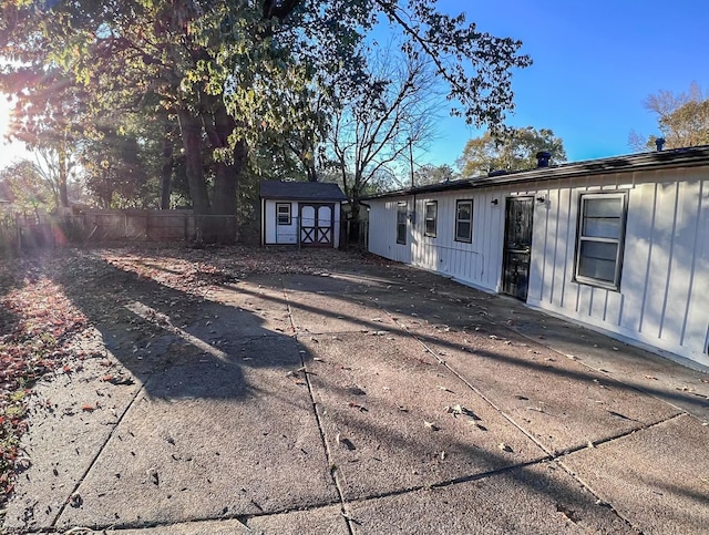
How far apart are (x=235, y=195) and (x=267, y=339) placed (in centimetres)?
1448

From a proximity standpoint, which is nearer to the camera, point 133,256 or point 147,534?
point 147,534

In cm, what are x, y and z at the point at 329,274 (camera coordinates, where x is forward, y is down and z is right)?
(1043, 18, -66)

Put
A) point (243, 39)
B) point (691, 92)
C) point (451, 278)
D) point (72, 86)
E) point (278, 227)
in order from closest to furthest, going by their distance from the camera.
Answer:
point (243, 39) → point (451, 278) → point (72, 86) → point (278, 227) → point (691, 92)

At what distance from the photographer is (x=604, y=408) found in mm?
3275

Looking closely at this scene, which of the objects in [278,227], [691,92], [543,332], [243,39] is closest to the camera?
[243,39]

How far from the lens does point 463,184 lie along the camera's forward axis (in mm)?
8914

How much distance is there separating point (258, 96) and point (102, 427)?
4.69m

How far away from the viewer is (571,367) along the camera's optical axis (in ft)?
13.8

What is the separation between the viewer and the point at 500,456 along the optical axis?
2.56 m

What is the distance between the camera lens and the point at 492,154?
34.3 meters

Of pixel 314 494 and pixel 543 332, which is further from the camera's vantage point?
pixel 543 332

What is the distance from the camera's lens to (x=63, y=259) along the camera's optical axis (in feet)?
38.9

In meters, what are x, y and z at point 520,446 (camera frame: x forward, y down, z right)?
(2.68, 1.22, 1.13)

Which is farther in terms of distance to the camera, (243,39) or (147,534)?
(243,39)

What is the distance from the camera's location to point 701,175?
4363mm

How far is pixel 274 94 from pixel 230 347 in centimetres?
368

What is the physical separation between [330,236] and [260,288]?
10.8 metres

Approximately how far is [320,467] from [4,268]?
38.7 ft

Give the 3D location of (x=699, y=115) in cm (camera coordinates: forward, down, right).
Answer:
(2064, -796, 1811)

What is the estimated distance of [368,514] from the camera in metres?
2.03

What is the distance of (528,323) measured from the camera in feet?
19.5

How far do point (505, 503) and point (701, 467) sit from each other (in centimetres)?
141
